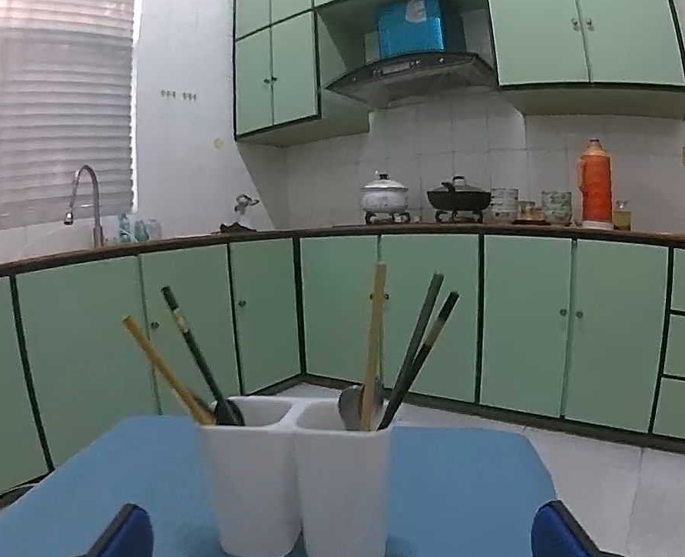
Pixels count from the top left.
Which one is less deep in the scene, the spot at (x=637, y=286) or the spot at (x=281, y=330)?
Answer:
The spot at (x=637, y=286)
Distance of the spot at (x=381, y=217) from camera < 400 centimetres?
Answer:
Yep
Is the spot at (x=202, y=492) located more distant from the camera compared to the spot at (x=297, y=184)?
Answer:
Nope
